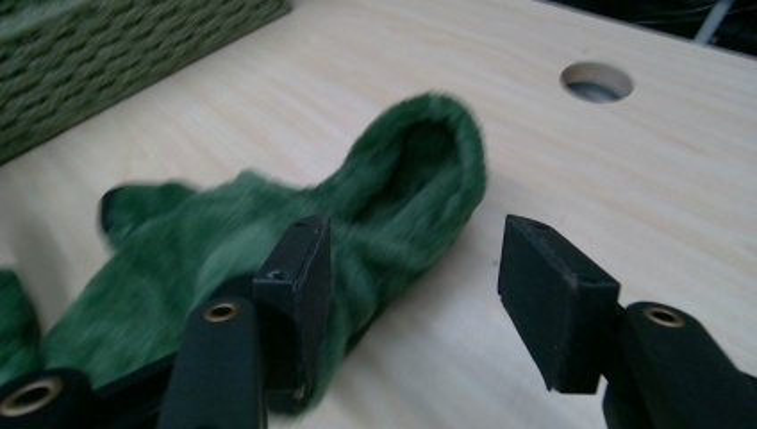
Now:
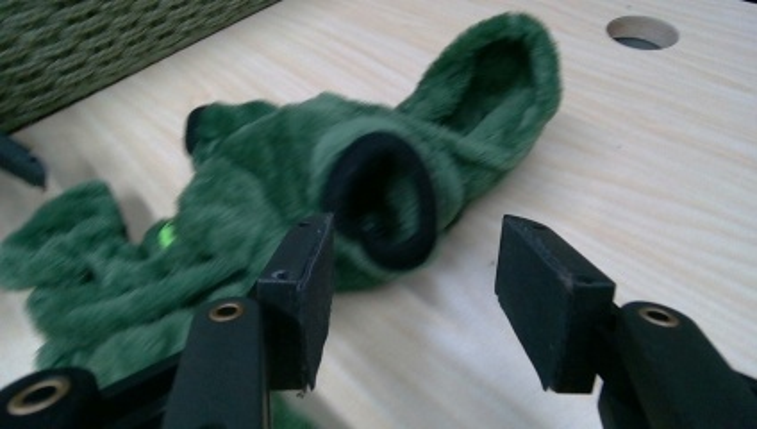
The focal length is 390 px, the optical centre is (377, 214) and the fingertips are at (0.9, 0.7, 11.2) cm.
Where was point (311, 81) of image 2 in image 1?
[252, 138]
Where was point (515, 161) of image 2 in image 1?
[434, 258]
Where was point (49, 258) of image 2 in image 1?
out of view
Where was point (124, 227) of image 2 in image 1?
[31, 320]
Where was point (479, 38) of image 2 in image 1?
[401, 118]
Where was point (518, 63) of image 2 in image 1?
[445, 142]
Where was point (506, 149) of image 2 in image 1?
[422, 248]
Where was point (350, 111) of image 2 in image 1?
[256, 208]
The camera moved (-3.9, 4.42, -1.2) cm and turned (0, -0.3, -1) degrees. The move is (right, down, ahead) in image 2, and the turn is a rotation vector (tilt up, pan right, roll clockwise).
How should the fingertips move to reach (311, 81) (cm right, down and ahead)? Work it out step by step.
In image 1: (252, 138)
Lens distortion: small
Corrected for the turn = (252, 138) rotated by (0, 0.3, 1) degrees = (256, 136)
Parallax in x = 256 - 311 = -55 px
Pixels from centre = 256 - 377 = -121 px
Depth = (focal length × move right - pixels from centre × move ahead) / parallax = (390 × (-3.9) - (-121) × (-1.2)) / (-55) = (-1521 - 145.2) / (-55) = -1666.2 / (-55) = 30.3 cm
Right of the camera = (x - centre x) × depth / focal length = (311 - 377) × 30.3 / 390 = -5.1 cm
Down from the camera = (y - centre y) × depth / focal length = (81 - 214) × 30.3 / 390 = -10.3 cm
Offset = (right, down, depth) - fingertips = (-5.1, -10.3, 30.3) - (0.9, 0.7, 11.2) = (-6.0, -11.0, 19.1) cm
If I closed now, would that point be between the fingertips? no
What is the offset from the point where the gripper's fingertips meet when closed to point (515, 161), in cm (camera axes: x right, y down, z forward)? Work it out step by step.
In image 1: (434, 258)
Lens distortion: small
Corrected for the turn = (434, 258) rotated by (0, 0.3, 1) degrees = (435, 259)
Parallax in y = 259 - 161 = 98 px
Pixels from centre = 259 - 214 = 45 px
Depth = (focal length × move down - pixels from centre × move ahead) / parallax = (390 × 4.42 - 45 × (-1.2)) / 98 = (1723.8 - (-54)) / 98 = 1777.8 / 98 = 18.1 cm
Right of the camera = (x - centre x) × depth / focal length = (515 - 377) × 18.1 / 390 = 6.4 cm
Down from the camera = (y - centre y) × depth / focal length = (161 - 214) × 18.1 / 390 = -2.5 cm
Offset = (right, down, depth) - fingertips = (6.4, -2.5, 18.1) - (0.9, 0.7, 11.2) = (5.5, -3.2, 6.9) cm
If I closed now, would that point be between the fingertips? no
